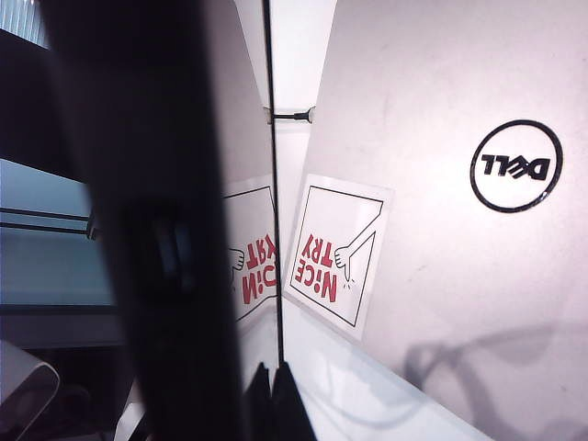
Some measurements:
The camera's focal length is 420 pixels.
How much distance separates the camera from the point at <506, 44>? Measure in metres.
Estimated at 0.188 m.
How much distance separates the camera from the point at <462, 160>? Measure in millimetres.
The point at <462, 160> sits about 200 mm away.
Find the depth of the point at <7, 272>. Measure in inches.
Looks like 112.1 in.
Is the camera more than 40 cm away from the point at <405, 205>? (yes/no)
no
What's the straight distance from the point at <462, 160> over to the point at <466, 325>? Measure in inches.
They're about 3.0 in apart.
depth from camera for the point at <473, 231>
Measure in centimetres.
The depth is 19.1 cm.
